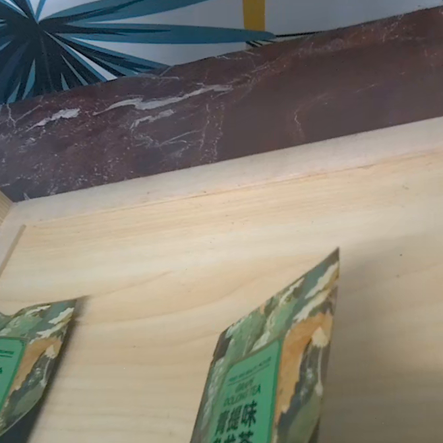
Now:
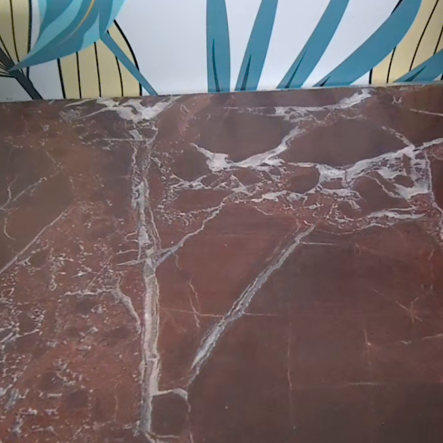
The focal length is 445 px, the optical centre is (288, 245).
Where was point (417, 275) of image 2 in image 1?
out of view
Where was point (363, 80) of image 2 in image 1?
out of view
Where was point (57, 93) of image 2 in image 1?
out of view
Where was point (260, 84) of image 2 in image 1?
out of view
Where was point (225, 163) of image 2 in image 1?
out of view
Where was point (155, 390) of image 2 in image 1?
out of view
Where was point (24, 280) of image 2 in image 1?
out of view
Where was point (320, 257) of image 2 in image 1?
out of view
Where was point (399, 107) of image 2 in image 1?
out of view
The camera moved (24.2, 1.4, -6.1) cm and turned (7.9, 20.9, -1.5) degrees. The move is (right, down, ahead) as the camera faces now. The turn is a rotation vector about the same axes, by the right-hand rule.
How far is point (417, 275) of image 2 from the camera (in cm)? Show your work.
Match in image 1: out of view, so can't triangulate
Depth ≈ 25.7 cm
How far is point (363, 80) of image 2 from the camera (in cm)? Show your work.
Match in image 1: out of view, so can't triangulate
Depth ≈ 44.1 cm
